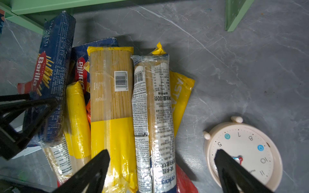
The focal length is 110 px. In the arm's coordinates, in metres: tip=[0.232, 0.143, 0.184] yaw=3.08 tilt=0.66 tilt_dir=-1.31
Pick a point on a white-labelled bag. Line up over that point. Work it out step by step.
White-labelled bag: at (150, 108)
Going straight down, the gripper lands at: (174, 131)
Error right in the image ≈ -0.038 m
Error up in the image ≈ 0.039 m
Image right, in the arm's axes = (cos(yaw), sin(yaw)) = (cos(3.08), sin(3.08)) = (-0.998, 0.062)
Image up, in the arm's axes = (-sin(yaw), cos(yaw)) = (-0.062, -0.998)
Move = error right * image right + error up * image up = -0.038 * (-0.998, 0.062) + 0.039 * (-0.062, -0.998) = (0.036, -0.041) m
Target = tip + move = (0.232, 0.143) + (0.036, -0.041) = (0.268, 0.102) m
Length of the move = sqrt(0.036^2 + (-0.041)^2) = 0.055 m
Lined up already (within 0.02 m)? 0.055 >= 0.02, so no
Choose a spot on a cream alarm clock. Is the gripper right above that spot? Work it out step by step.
Cream alarm clock: at (242, 150)
Going straight down, the gripper lands at: (174, 131)
Error right in the image ≈ 0.124 m
Error up in the image ≈ -0.035 m
Image right, in the arm's axes = (cos(yaw), sin(yaw)) = (cos(3.08), sin(3.08)) = (-0.998, 0.062)
Image up, in the arm's axes = (-sin(yaw), cos(yaw)) = (-0.062, -0.998)
Move = error right * image right + error up * image up = 0.124 * (-0.998, 0.062) + (-0.035) * (-0.062, -0.998) = (-0.122, 0.043) m
Target = tip + move = (0.232, 0.143) + (-0.122, 0.043) = (0.110, 0.186) m
Length of the move = sqrt((-0.122)^2 + 0.043^2) = 0.129 m
Lined up (within 0.02 m)? 0.129 >= 0.02, so no
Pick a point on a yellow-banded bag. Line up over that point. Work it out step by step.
Yellow-banded bag: at (110, 100)
Going straight down, the gripper lands at: (174, 131)
Error right in the image ≈ -0.108 m
Error up in the image ≈ 0.052 m
Image right, in the arm's axes = (cos(yaw), sin(yaw)) = (cos(3.08), sin(3.08)) = (-0.998, 0.062)
Image up, in the arm's axes = (-sin(yaw), cos(yaw)) = (-0.062, -0.998)
Move = error right * image right + error up * image up = -0.108 * (-0.998, 0.062) + 0.052 * (-0.062, -0.998) = (0.105, -0.059) m
Target = tip + move = (0.232, 0.143) + (0.105, -0.059) = (0.337, 0.084) m
Length of the move = sqrt(0.105^2 + (-0.059)^2) = 0.120 m
Lined up already (within 0.02 m)? 0.120 >= 0.02, so no
